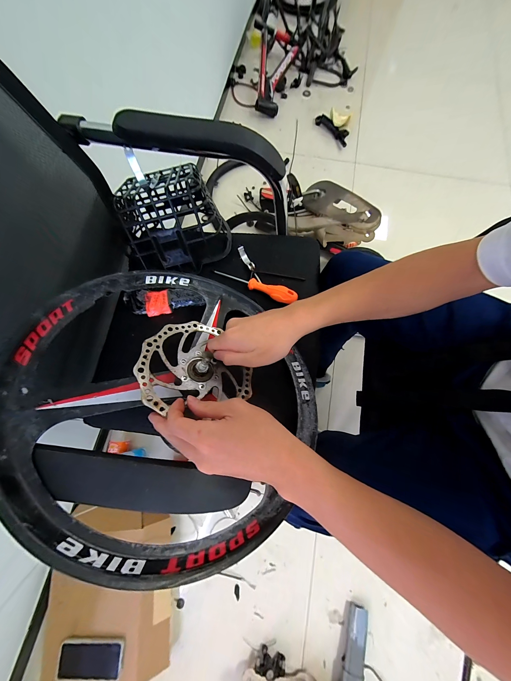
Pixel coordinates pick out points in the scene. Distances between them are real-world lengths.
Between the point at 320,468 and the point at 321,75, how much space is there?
6.633 feet

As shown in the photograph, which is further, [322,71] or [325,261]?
[322,71]

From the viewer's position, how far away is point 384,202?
1381 millimetres

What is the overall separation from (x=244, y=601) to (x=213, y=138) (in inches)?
45.79

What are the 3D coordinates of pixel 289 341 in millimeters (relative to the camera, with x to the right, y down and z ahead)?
(42, 1, 284)

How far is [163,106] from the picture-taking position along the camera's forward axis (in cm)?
144.2

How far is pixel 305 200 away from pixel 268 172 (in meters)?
0.673

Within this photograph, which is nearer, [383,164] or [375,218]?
[375,218]

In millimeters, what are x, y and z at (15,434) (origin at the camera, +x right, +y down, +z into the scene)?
(-234, 92, 225)

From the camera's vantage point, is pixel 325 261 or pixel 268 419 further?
pixel 325 261

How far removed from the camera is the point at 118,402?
27.9 centimetres

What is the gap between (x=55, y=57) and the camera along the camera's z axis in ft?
3.904

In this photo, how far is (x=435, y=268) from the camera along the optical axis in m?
0.266

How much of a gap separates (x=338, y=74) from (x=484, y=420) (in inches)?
77.14

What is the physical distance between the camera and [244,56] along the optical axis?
144.9 centimetres

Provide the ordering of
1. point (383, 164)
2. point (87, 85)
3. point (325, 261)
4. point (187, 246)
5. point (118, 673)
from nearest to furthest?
1. point (187, 246)
2. point (118, 673)
3. point (325, 261)
4. point (383, 164)
5. point (87, 85)

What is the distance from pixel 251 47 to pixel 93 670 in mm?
2758

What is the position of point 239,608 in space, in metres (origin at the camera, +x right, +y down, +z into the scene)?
(-0.049, 0.818, 0.703)

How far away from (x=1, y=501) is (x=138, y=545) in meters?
0.121

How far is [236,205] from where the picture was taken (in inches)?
44.43

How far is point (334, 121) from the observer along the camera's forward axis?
49.93 inches

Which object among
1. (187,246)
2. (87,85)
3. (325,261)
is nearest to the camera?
(187,246)

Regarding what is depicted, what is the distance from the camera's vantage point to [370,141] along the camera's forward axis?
1.161 m
